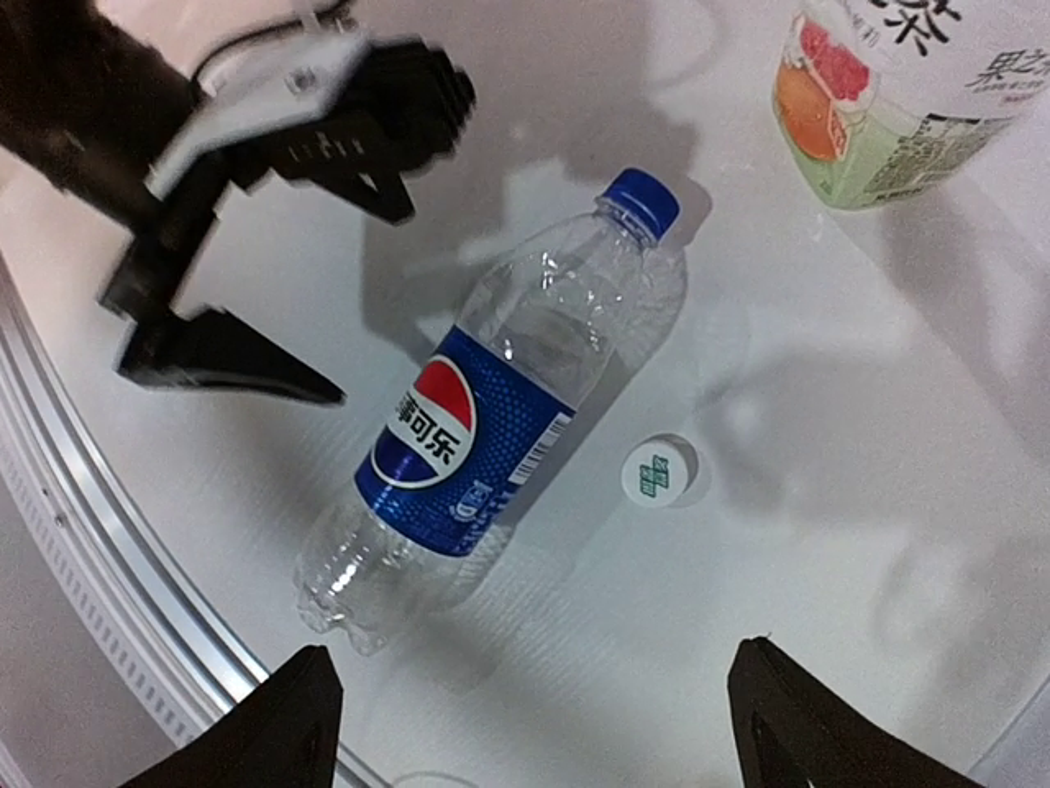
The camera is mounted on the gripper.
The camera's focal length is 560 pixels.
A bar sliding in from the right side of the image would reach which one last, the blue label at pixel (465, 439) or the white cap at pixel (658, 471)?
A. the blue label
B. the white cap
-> A
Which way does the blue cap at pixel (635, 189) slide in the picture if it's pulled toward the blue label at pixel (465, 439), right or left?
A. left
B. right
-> A
